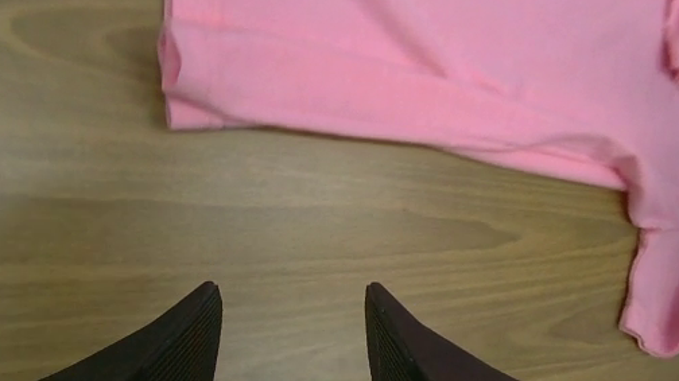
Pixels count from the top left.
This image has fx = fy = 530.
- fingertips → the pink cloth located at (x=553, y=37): 28.5 centimeters.
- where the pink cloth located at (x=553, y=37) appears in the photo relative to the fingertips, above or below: Above.
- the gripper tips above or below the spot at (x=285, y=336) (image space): Above.
